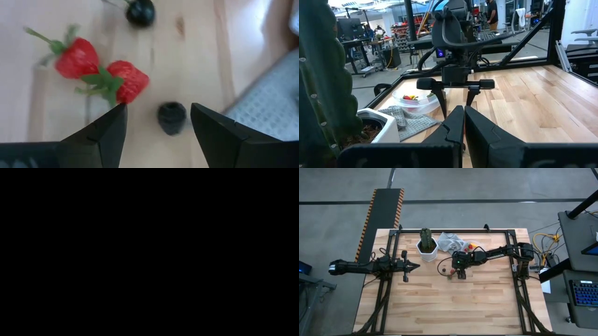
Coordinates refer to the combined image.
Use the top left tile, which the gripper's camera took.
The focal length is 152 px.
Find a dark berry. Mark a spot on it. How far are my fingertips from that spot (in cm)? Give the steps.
Where the fingertips would meet: at (163, 109), depth ≈ 10.9 cm
Dark berry: at (171, 118), depth ≈ 11.6 cm
Forward = object depth - fingertip depth = 11.6 - 10.9 = 0.7 cm
Right of the fingertips ≈ 0.7 cm
Down from the fingertips ≈ 0.8 cm
Total distance = √(forward² + right² + down²) = √(0.7² + 0.7² + 0.8²) = 1.3 cm
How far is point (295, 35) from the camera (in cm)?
15.5
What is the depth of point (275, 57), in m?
0.149
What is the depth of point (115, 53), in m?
0.133
